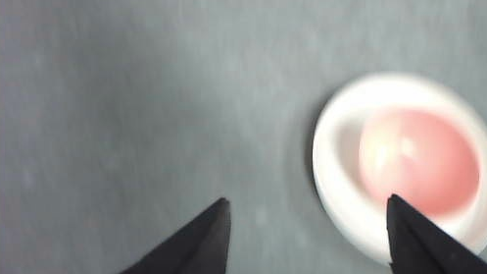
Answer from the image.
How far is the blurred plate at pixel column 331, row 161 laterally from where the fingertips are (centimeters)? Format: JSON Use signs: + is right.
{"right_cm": 2.1}
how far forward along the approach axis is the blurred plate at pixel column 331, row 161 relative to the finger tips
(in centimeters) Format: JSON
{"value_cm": 29.8}
